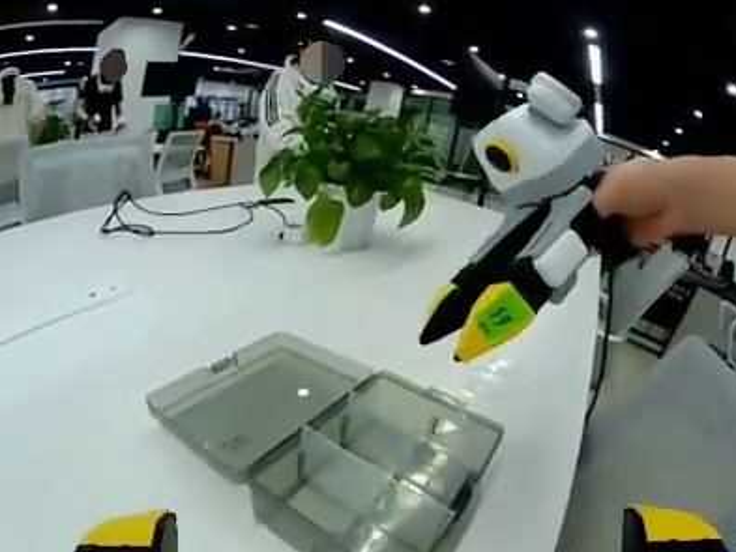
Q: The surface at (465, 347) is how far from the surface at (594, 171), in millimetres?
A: 147 mm
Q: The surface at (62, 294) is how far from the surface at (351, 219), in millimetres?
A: 511 mm
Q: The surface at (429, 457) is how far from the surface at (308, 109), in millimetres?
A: 663 mm
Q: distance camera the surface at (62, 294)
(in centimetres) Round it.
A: 44 cm
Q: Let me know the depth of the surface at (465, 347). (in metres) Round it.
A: 0.21 m
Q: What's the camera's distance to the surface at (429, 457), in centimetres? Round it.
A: 29 cm
